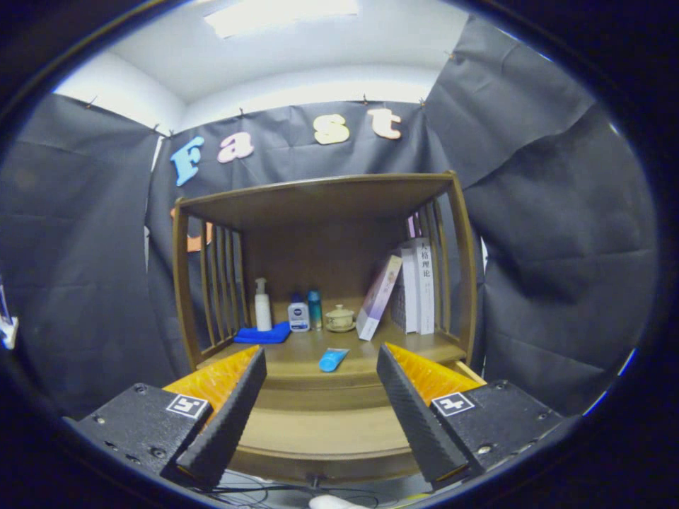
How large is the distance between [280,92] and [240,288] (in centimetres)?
172.5

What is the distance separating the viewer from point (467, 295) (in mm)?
356

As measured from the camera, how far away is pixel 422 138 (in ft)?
3.90

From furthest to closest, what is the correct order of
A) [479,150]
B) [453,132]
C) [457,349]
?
[453,132], [479,150], [457,349]

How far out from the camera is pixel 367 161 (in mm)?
1131

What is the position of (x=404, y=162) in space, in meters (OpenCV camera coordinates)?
(0.379, -0.595, 1.160)

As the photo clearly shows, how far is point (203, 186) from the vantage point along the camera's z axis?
1020mm

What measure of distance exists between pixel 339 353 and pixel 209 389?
1.207ft

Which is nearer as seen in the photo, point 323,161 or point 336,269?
point 336,269

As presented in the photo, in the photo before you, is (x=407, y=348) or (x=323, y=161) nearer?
(x=407, y=348)

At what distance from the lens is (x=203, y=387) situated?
0.07 meters

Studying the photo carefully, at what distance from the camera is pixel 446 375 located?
0.297 feet

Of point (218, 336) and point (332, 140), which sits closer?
point (218, 336)

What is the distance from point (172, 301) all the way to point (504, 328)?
62.23 inches

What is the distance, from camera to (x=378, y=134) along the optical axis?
1.18 meters

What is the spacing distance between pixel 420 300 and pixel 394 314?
15.1 centimetres

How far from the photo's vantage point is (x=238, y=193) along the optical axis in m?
0.37

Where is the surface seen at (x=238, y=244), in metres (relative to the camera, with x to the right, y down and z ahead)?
(-0.310, -0.035, 0.656)

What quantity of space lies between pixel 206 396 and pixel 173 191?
1364 millimetres

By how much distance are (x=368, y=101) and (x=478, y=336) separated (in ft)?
5.87

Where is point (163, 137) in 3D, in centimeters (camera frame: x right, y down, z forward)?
(-123.0, -98.3, 102.2)

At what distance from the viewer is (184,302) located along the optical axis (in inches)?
13.51

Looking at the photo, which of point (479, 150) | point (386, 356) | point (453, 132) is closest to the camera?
point (386, 356)
